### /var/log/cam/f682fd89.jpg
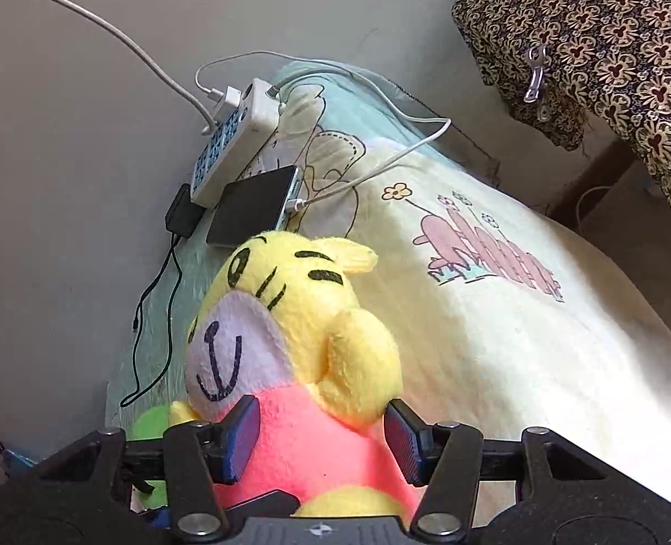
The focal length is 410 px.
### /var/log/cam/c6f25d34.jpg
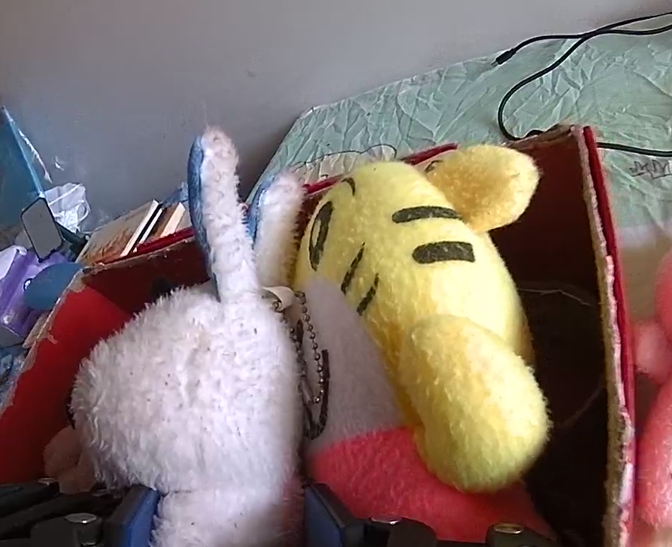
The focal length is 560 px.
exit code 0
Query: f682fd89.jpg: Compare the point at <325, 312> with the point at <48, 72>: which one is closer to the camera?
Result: the point at <325, 312>
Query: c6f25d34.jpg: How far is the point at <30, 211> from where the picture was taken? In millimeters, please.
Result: 734 mm
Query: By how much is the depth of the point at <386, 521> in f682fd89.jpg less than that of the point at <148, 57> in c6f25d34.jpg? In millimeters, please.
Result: 610 mm
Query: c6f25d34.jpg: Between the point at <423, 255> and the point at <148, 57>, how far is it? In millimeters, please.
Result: 649 mm
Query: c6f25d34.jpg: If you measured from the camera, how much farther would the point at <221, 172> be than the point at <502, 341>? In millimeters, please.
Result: 27 mm
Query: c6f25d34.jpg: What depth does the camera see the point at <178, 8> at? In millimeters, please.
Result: 602 mm
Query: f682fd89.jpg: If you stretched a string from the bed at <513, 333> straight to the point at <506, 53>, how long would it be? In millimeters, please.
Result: 352 mm
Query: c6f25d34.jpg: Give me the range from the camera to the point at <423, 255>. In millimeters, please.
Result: 137 mm
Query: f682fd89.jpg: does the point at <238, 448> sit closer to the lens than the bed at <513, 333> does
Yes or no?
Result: yes
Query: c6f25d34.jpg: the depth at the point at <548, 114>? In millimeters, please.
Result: 422 mm
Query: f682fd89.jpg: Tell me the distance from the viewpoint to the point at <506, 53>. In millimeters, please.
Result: 369 mm
